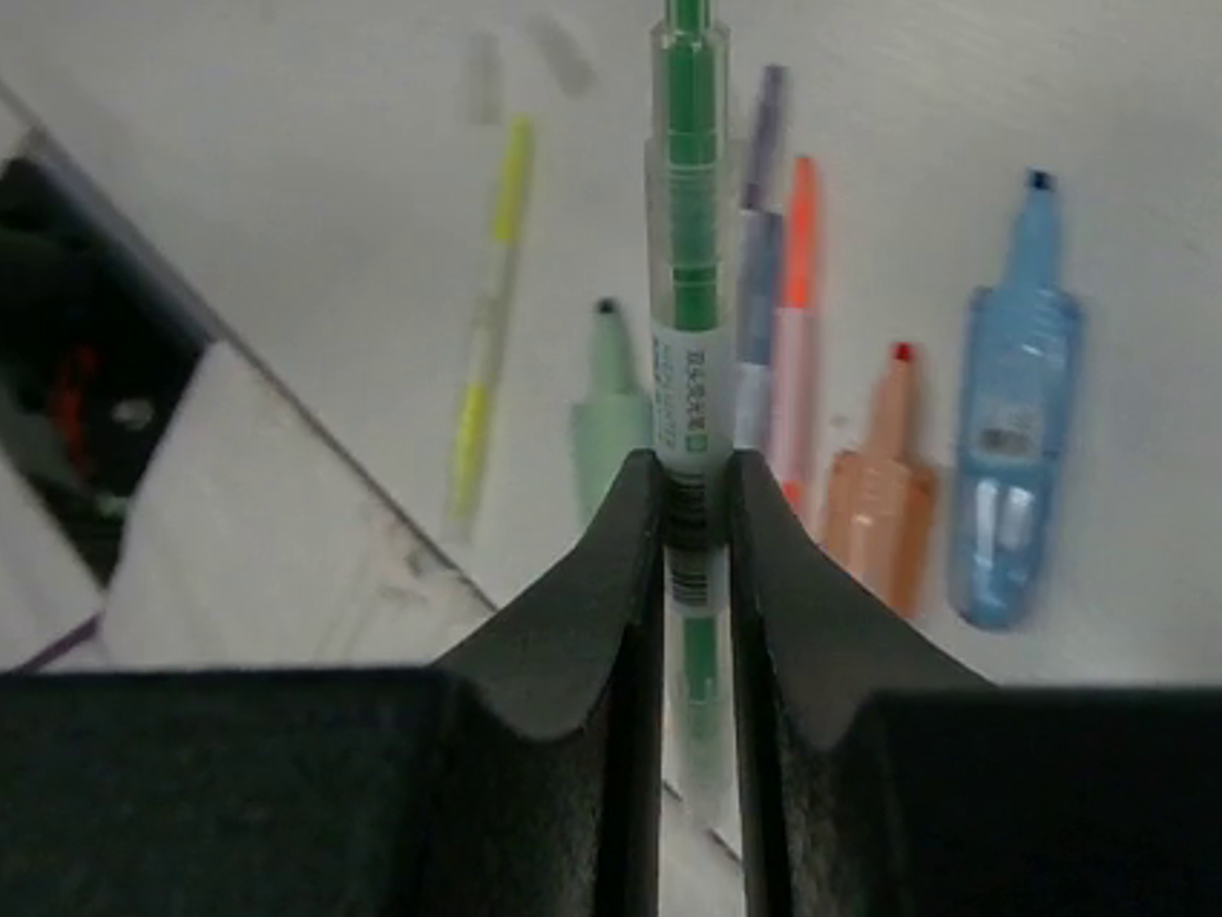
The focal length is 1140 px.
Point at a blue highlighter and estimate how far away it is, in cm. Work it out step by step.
Location: (1025, 323)
Endpoints: (991, 629), (1042, 174)
Span in pixels = sqrt((1042 - 991)^2 + (629 - 174)^2) = 458 px
Actual span ≈ 11.4 cm
Depth = focal length * actual span / span in pixels = 1140 * 11.4 / 458 = 28.4 cm
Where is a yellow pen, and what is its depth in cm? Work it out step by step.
Location: (513, 173)
Endpoints: (457, 533), (522, 115)
Span in pixels = sqrt((522 - 457)^2 + (533 - 115)^2) = 423 px
Actual span ≈ 14.2 cm
Depth = focal length * actual span / span in pixels = 1140 * 14.2 / 423 = 38.3 cm
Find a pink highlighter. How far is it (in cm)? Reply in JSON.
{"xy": [795, 323], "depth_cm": 31.7}
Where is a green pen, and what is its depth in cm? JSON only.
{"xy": [685, 153], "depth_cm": 12.0}
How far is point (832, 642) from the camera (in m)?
0.088
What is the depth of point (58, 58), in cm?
56.1
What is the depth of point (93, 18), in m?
0.551
